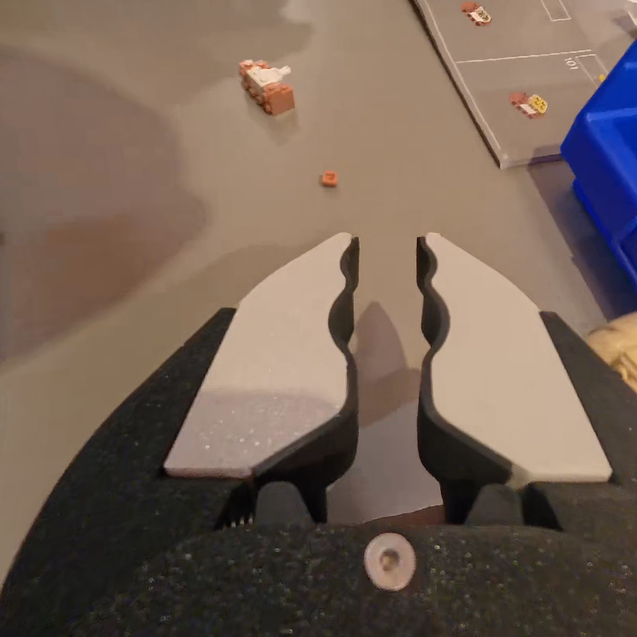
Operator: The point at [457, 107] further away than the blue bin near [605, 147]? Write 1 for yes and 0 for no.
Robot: 1
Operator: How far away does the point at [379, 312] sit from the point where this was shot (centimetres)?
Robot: The camera is 20.3 centimetres from the point at [379, 312].
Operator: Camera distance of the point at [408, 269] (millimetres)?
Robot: Depth: 210 millimetres.
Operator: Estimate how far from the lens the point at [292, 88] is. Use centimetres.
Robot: 26.0 centimetres or so.
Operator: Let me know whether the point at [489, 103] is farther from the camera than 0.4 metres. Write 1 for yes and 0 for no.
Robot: 0
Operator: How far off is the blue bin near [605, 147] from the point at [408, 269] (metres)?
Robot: Looks like 0.112 metres.
